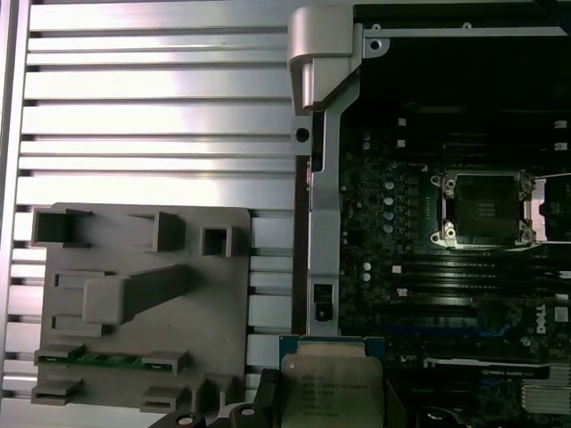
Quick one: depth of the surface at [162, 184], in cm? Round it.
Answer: approx. 37 cm
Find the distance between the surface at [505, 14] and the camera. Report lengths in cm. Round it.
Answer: approx. 19 cm
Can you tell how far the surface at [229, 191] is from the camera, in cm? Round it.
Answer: approx. 37 cm
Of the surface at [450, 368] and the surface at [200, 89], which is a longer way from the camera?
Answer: the surface at [200, 89]
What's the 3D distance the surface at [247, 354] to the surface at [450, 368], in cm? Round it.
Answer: approx. 19 cm
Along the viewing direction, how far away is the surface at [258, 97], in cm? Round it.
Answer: approx. 37 cm
